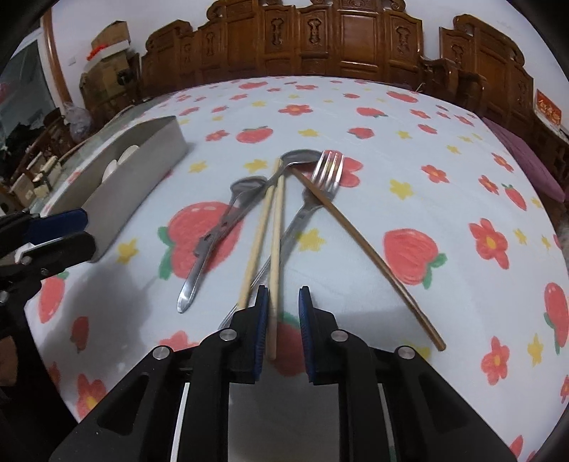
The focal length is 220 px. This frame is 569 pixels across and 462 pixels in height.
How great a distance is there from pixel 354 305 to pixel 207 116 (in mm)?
404

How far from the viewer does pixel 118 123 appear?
566mm

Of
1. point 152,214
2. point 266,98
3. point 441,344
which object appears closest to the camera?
point 441,344

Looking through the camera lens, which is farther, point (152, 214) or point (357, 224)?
point (152, 214)

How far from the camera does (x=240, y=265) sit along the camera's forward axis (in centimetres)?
15.0

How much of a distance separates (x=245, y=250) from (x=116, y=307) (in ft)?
0.40

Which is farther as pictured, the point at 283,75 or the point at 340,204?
the point at 283,75

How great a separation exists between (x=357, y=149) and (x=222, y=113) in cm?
26.9

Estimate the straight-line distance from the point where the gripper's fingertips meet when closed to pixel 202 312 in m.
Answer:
0.06

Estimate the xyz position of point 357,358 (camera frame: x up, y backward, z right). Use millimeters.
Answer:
(-41, -64, 25)

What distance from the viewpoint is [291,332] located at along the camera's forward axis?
4.69 inches

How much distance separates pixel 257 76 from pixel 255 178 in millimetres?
1271

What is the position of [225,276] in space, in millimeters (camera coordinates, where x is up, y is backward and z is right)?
(-25, -146, -40)

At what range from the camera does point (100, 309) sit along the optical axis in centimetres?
13.4

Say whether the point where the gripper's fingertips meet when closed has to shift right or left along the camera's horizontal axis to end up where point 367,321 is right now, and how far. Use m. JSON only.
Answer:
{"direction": "right", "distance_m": 0.049}

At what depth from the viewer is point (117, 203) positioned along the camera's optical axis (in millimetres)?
176

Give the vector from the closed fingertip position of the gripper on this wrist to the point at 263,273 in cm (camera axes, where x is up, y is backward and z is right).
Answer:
(1.4, -1.4, -1.4)

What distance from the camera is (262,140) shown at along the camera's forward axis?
0.839 ft

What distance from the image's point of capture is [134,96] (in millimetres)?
1277

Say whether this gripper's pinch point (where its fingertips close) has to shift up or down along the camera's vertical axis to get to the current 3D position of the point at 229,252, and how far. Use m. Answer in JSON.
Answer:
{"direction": "up", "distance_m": 0.027}

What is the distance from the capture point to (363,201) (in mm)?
176

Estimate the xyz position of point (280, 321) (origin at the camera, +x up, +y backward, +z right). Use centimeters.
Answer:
(-4.9, -12.3, -0.2)

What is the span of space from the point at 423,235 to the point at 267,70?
4.395 feet

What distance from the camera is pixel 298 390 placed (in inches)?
3.85

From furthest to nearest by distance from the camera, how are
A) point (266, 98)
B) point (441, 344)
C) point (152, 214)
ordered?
point (266, 98)
point (152, 214)
point (441, 344)

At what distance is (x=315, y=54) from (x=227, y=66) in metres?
0.59

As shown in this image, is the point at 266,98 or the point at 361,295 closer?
the point at 361,295
